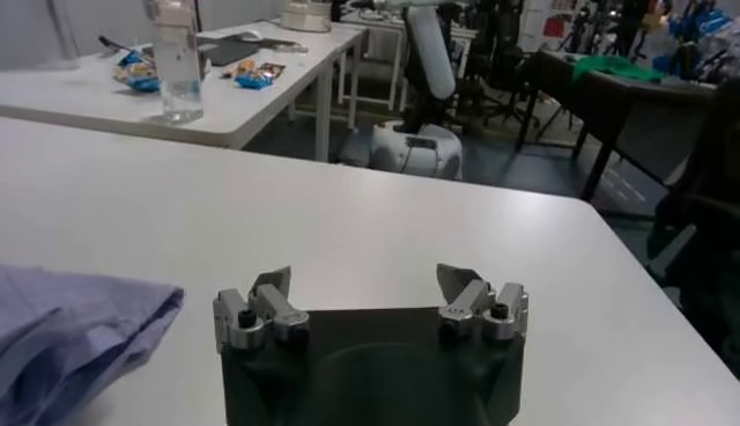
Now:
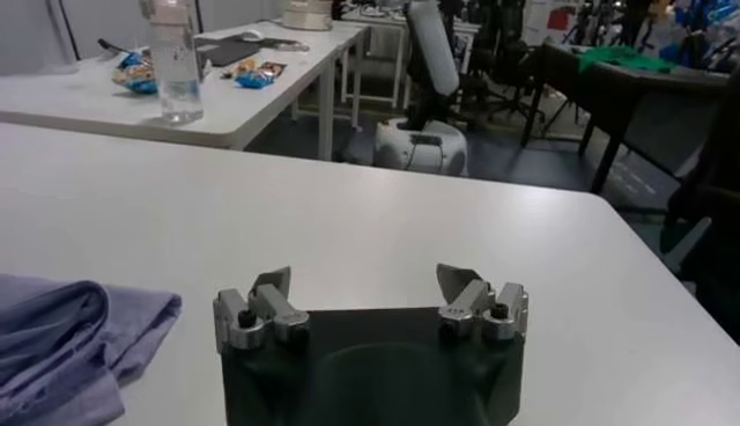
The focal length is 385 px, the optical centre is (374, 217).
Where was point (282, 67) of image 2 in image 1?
[281, 68]
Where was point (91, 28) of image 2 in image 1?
[90, 24]
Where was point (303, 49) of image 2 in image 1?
[302, 50]
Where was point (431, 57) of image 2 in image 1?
[428, 61]
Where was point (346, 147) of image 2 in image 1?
[342, 148]
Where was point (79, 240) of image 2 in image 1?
[84, 233]
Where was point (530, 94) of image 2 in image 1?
[525, 100]
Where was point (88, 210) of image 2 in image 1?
[93, 205]
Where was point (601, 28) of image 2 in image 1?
[596, 36]
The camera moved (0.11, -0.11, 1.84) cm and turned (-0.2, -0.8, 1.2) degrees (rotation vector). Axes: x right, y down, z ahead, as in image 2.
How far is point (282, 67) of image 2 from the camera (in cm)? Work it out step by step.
Match in image 1: (281, 68)
Lens distortion: small
Corrected for the turn = (281, 68) rotated by (0.2, 0.8, -1.2) degrees = (283, 69)
Parallax in y = 69 - 67 = 2 px, too small to triangulate
Depth by eye: about 109.9 cm
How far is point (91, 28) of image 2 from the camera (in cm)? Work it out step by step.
Match in image 1: (90, 24)
Lens distortion: small
Corrected for the turn = (90, 24) rotated by (0.2, 0.8, -1.2) degrees = (94, 30)
Parallax in x = 94 - 91 = 3 px, too small to triangulate
Depth by eye: about 188.8 cm
